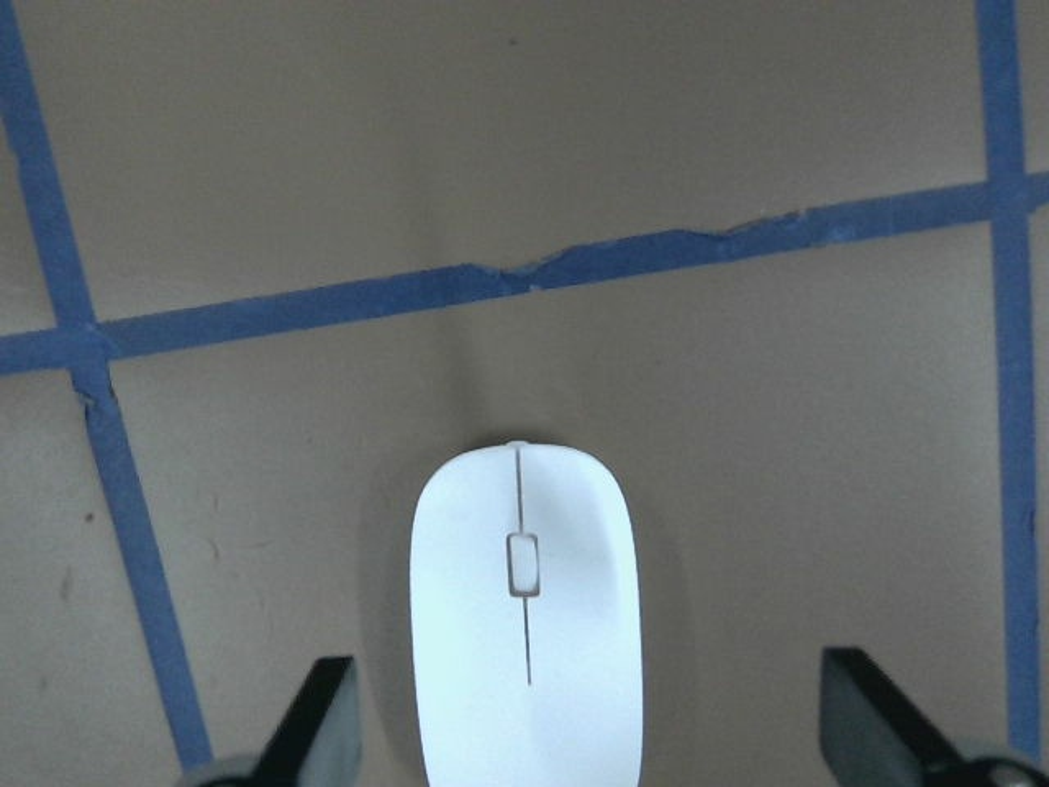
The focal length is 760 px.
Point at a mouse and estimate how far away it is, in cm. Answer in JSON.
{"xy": [522, 566], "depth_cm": 18.5}
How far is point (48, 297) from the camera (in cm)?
19.1
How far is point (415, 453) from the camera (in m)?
0.20
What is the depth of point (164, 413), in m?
0.20
